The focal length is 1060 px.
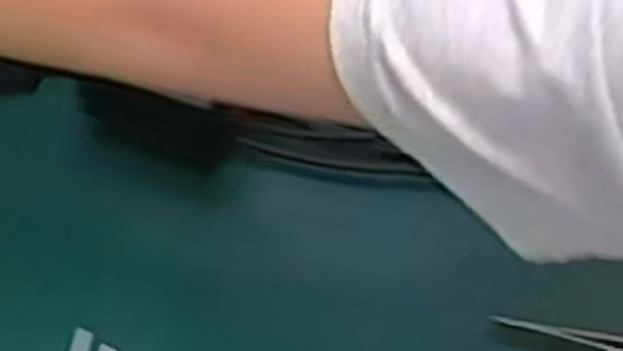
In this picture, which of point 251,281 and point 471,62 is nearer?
point 471,62

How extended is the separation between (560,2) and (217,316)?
0.267 metres

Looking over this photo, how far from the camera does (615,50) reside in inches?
10.91

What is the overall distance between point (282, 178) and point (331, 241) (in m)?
0.044

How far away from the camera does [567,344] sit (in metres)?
0.471

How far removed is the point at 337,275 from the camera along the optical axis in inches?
19.92

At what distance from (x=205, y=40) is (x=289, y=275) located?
0.588 feet

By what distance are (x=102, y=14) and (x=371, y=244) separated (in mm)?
192

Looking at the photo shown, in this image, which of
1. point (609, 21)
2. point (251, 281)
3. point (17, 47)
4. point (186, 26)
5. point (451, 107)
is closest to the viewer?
point (609, 21)

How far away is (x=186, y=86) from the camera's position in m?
0.379

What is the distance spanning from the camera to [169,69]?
0.374m

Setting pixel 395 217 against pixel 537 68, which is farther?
pixel 395 217

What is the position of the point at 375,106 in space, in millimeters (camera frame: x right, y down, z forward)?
(19, -21, 325)

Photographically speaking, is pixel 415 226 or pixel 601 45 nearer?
pixel 601 45

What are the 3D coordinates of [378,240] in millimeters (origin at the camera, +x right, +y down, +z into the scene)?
(31, 31, 507)

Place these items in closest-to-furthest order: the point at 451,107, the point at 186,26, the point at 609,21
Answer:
the point at 609,21
the point at 451,107
the point at 186,26

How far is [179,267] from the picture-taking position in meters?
0.499

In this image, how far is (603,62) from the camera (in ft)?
0.919

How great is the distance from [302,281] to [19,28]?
0.186 metres

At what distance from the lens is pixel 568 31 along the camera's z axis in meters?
0.281

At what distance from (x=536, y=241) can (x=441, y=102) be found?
95 mm

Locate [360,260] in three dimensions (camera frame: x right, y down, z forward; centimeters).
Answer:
(2.3, 4.0, 50.7)

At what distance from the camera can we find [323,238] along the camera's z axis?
507 mm
